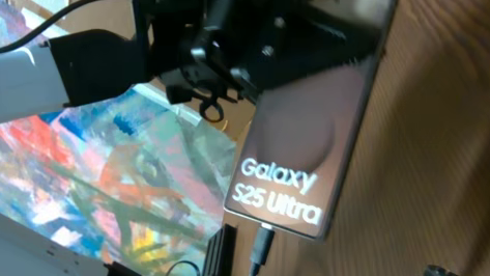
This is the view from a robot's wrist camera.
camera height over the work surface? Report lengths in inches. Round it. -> The camera is at 8 inches.
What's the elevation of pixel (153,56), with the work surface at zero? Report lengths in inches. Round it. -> Its height is 9 inches.
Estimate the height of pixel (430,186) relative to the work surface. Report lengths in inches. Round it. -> It's 0 inches up.
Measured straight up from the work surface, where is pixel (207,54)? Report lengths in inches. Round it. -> Its height is 8 inches.
